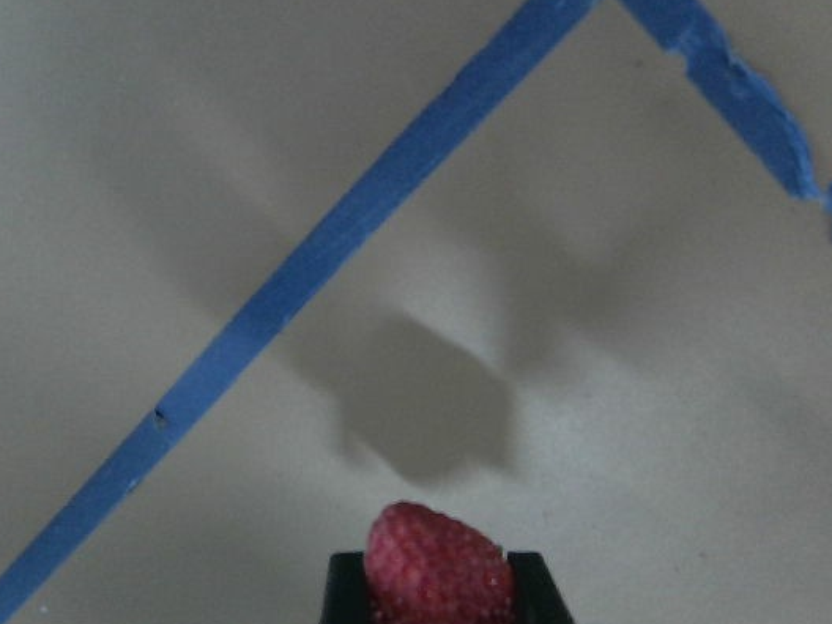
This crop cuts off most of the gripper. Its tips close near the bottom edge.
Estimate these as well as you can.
The strawberry located at column 438, row 577 within 49 mm of the fingers' ends?
yep
